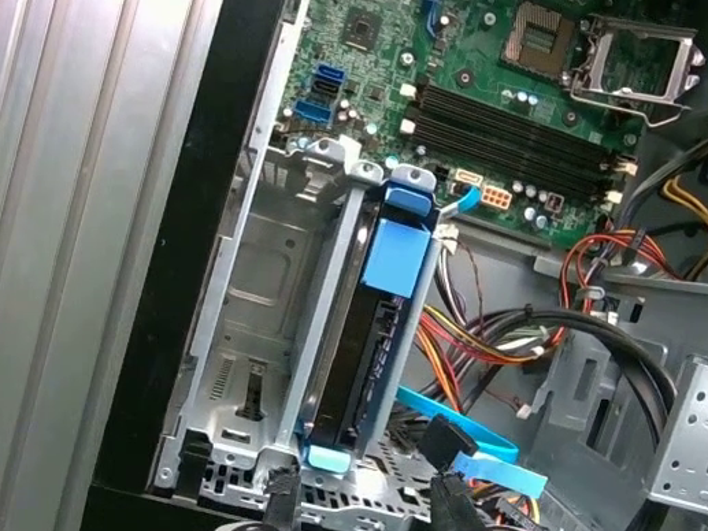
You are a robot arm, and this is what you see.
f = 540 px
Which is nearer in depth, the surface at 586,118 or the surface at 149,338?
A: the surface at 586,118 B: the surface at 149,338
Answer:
B
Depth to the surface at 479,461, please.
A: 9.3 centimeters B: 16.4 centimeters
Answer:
B
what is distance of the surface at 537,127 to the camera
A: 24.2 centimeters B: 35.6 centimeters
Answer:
B
